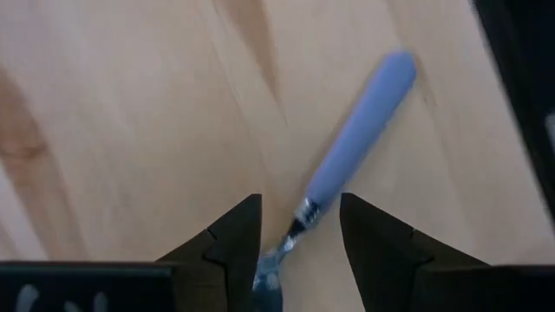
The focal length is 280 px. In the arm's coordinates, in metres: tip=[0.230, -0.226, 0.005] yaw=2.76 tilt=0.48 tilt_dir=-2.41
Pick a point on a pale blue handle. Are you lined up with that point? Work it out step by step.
Pale blue handle: pixel (361, 129)
Going straight down, the gripper lands at: (294, 204)
Offset right in the image ≈ 0.031 m
Offset up in the image ≈ 0.034 m
Image right, in the arm's axes = (cos(yaw), sin(yaw)) = (cos(2.76), sin(2.76)) = (-0.928, 0.372)
Image up, in the arm's axes = (-sin(yaw), cos(yaw)) = (-0.372, -0.928)
Move = offset right × image right + offset up × image up = 0.031 × (-0.928, 0.372) + 0.034 × (-0.372, -0.928) = (-0.041, -0.020) m
Goal = tip + move = (0.230, -0.226) + (-0.041, -0.020) = (0.189, -0.246) m
Distance to move = √((-0.041)² + (-0.020)²) = 0.046 m
Lined up (within 0.02 m)? 0.046 ≥ 0.02, so no
